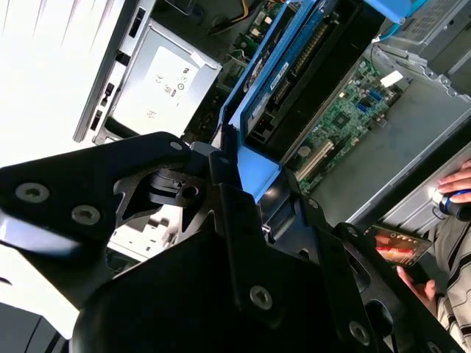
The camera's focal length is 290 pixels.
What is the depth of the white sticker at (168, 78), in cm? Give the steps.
True size ≈ 7.4 cm
Edge pixels: (149, 118), (179, 56)
Size in pixels = sqrt((179 - 149)^2 + (118 - 56)^2) = 69 px
Depth = focal length * true size / size in pixels = 290 * 7.4 / 69 = 31.1 cm
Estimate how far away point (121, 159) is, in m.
0.089
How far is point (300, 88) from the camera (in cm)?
13.0
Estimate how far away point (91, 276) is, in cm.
6.5
